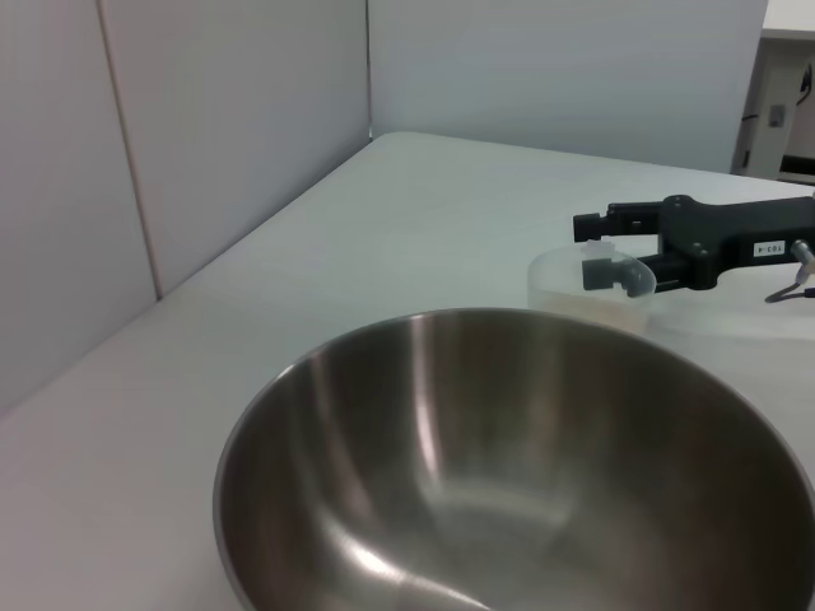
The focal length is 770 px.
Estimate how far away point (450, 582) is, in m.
0.355
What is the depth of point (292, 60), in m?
0.675
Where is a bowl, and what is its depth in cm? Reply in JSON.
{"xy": [510, 471], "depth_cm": 40.3}
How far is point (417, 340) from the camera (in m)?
0.397
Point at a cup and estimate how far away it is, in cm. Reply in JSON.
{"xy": [588, 279], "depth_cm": 48.0}
